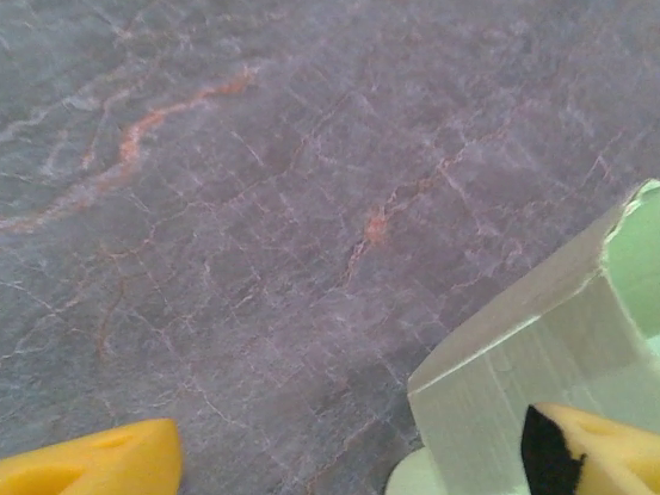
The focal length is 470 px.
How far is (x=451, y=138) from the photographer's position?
27.3cm

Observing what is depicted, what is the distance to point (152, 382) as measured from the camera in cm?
16.1

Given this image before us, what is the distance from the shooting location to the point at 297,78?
25.3cm

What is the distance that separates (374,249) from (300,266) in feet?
0.124

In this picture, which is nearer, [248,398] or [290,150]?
[248,398]

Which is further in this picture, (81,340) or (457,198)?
(457,198)

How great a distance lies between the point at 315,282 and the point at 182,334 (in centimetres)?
5.8

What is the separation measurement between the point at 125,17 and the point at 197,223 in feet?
0.388

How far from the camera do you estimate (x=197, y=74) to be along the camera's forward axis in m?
0.230

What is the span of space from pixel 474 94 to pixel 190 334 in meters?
0.234

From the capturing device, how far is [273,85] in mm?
244

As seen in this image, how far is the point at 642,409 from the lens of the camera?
0.316ft

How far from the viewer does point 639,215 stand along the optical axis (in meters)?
0.120

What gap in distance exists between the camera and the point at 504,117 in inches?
11.89

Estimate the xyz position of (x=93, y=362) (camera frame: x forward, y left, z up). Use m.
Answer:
(0.157, 0.079, -0.038)

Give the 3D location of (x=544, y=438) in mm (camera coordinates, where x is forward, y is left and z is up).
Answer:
(80, -37, -33)

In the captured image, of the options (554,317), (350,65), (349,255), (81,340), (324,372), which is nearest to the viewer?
(554,317)
